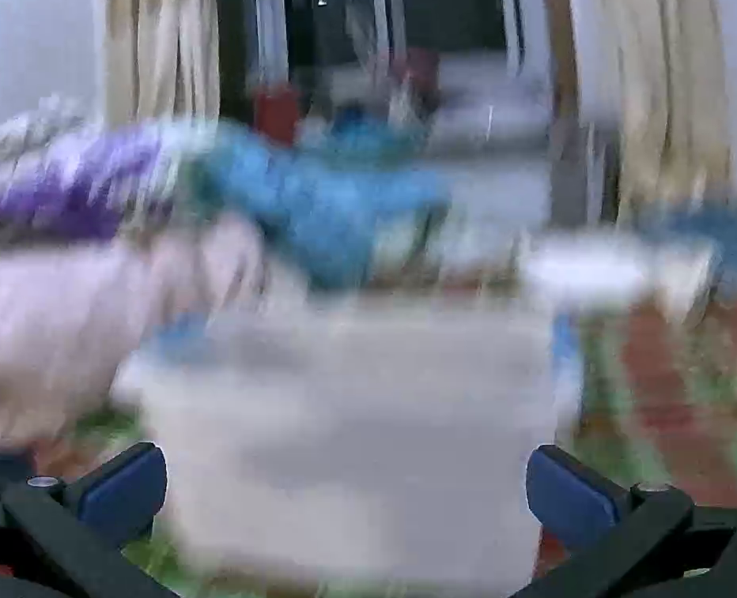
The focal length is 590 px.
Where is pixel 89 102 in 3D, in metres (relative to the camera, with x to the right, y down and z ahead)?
(-1.209, -0.868, 2.278)

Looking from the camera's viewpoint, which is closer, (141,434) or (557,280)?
(141,434)

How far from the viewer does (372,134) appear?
2.235 m

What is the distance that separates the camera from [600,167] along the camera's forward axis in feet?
6.626

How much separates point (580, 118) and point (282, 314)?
1887 millimetres

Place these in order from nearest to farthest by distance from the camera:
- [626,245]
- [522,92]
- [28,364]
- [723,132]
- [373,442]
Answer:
1. [373,442]
2. [28,364]
3. [626,245]
4. [723,132]
5. [522,92]

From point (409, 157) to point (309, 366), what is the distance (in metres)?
1.851

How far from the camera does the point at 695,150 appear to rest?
73.33 inches

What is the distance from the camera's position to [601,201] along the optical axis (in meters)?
2.054

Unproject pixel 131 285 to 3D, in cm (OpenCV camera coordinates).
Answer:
(-25.8, -1.5, 60.9)

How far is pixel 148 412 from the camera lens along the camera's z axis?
0.335 meters

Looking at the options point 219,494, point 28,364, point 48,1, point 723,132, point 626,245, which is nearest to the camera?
point 219,494

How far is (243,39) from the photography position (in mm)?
2675

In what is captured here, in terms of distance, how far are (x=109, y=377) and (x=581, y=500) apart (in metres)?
0.570

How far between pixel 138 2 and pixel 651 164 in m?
2.119

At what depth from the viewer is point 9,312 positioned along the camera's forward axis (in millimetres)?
516

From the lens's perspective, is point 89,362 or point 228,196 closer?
point 89,362

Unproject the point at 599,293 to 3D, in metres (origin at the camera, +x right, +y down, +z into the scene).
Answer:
(0.384, -0.010, 0.934)

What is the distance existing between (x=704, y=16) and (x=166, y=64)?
6.836ft

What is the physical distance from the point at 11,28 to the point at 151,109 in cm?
69.5

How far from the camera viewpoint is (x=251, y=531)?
1.116 ft

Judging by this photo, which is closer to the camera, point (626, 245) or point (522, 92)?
point (626, 245)

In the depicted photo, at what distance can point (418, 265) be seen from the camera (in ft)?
4.316
